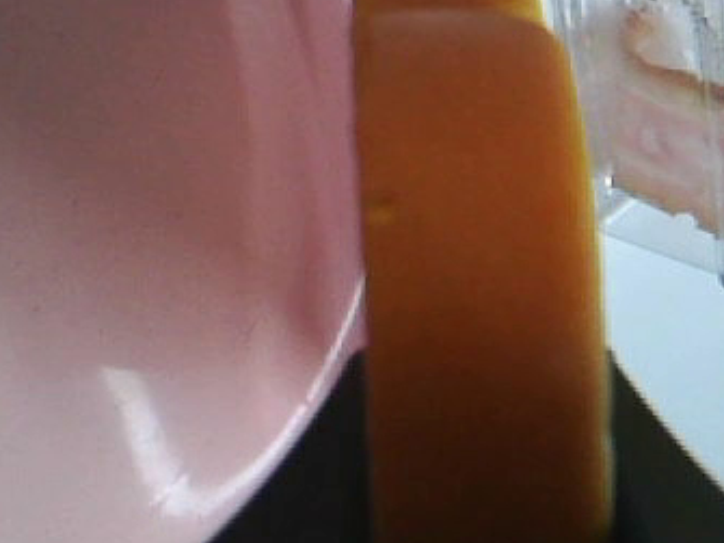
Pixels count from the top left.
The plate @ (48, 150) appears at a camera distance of 17.7 cm.
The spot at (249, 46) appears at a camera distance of 19.9 cm.
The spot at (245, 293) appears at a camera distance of 21.2 cm.
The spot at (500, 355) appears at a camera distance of 7.8 cm.
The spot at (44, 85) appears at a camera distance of 17.4 cm.
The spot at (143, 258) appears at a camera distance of 19.4 cm.
